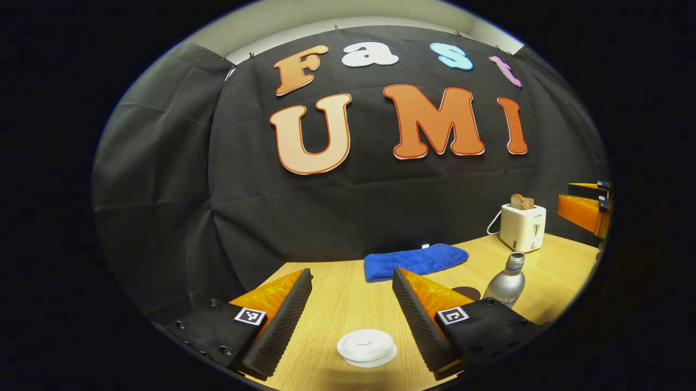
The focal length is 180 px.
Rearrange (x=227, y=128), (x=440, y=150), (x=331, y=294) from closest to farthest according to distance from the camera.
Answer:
(x=331, y=294), (x=440, y=150), (x=227, y=128)

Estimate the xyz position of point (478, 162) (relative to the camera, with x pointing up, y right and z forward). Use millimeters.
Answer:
(161, 486, 505)

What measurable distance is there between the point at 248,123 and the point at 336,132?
421mm

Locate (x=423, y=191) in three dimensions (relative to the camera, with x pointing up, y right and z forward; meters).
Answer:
(0.034, 0.262, 0.565)

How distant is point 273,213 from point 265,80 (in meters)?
0.739

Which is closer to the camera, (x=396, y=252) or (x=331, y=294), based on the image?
(x=331, y=294)

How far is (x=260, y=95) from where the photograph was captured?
598 mm

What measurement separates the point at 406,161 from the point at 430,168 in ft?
0.297

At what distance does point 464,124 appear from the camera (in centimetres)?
47.4

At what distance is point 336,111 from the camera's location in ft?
1.826

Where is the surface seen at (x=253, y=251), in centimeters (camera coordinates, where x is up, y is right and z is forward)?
(-25.7, -41.6, 64.8)

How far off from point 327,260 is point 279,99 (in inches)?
31.89

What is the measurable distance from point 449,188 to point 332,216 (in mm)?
440

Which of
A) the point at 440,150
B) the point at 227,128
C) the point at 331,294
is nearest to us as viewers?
the point at 331,294

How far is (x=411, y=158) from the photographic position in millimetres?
546

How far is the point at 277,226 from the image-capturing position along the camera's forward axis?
644 mm

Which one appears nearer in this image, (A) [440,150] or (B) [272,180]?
(A) [440,150]

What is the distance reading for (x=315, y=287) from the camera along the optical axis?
0.470 m

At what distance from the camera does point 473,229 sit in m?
0.573

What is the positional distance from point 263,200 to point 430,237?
67.4 centimetres

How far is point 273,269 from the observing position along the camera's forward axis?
2.181ft

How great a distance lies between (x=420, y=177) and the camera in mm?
558

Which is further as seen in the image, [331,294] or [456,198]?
[456,198]
